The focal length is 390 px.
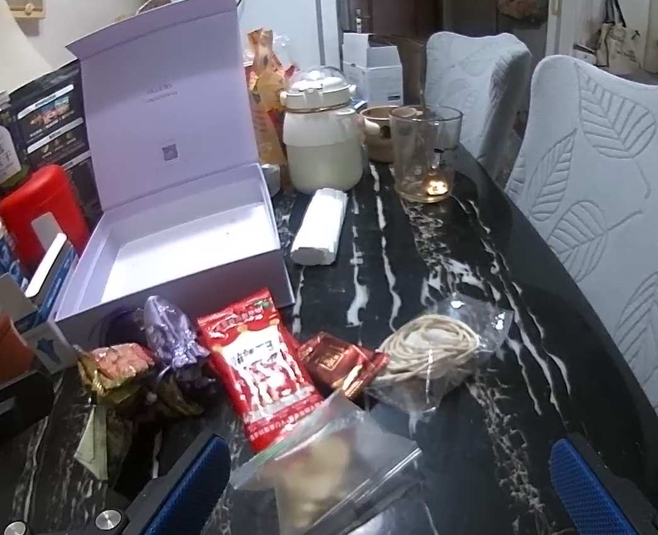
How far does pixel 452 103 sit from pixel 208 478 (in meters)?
0.85

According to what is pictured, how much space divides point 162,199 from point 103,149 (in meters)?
0.11

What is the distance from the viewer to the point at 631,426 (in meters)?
0.19

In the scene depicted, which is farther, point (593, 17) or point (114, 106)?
point (593, 17)

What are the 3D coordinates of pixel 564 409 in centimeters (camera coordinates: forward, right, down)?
(21.8, 16.0, 9.5)

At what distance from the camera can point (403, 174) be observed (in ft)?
1.51

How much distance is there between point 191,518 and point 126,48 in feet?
1.78

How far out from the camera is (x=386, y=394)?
228mm

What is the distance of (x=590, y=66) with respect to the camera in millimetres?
370

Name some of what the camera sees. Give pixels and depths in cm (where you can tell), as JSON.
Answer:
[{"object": "white roll", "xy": [320, 234], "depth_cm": 39.4}, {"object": "clear zip bag", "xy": [330, 477]}]

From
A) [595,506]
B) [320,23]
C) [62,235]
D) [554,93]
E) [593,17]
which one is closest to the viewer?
[595,506]

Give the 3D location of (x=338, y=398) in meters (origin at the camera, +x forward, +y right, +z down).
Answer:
(0.225, 0.005, 0.078)

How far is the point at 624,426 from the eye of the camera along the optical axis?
0.20 m

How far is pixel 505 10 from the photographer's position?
1758 millimetres

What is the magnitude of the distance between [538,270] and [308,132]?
300 millimetres

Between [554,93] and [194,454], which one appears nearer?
[194,454]

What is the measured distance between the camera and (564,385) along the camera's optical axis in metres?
0.23

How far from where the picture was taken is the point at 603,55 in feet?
4.49
